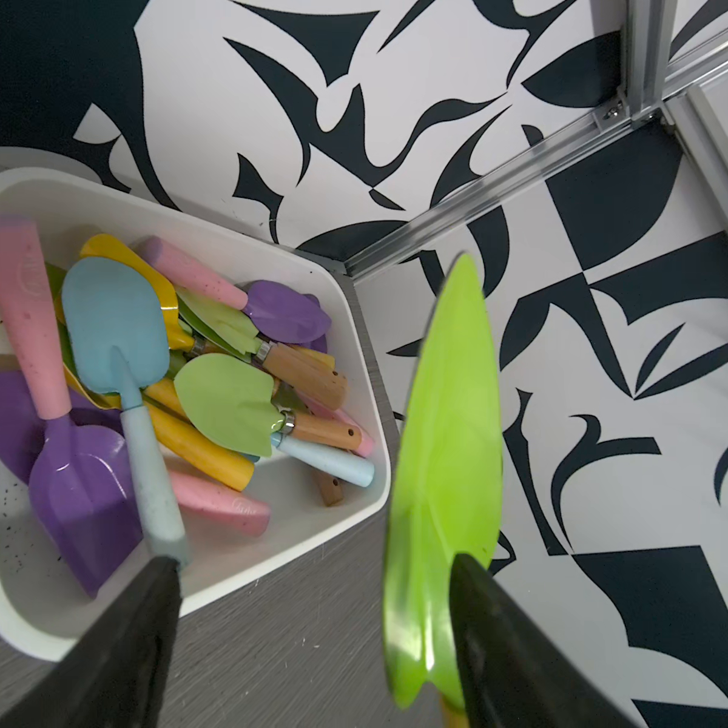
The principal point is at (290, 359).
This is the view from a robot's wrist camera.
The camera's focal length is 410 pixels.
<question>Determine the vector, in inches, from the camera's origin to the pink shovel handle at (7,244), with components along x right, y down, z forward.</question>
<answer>(-5.7, -1.9, 7.7)</answer>
